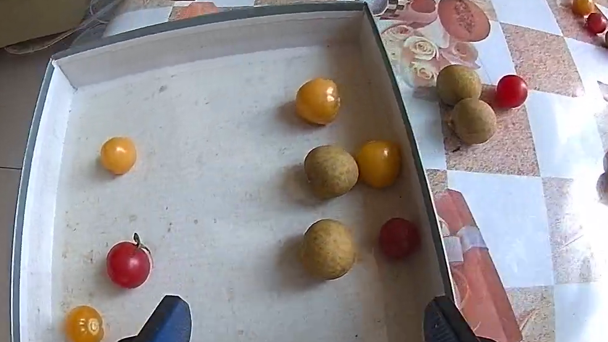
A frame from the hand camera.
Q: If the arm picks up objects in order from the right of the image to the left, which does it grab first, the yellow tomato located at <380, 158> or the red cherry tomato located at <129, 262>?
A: the yellow tomato
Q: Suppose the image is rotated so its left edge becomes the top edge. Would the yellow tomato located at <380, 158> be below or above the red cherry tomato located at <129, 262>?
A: below
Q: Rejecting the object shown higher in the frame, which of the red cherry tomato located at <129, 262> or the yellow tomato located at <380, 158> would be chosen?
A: the red cherry tomato
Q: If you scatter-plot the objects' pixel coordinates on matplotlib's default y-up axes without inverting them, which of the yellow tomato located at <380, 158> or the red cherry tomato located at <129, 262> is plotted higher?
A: the red cherry tomato
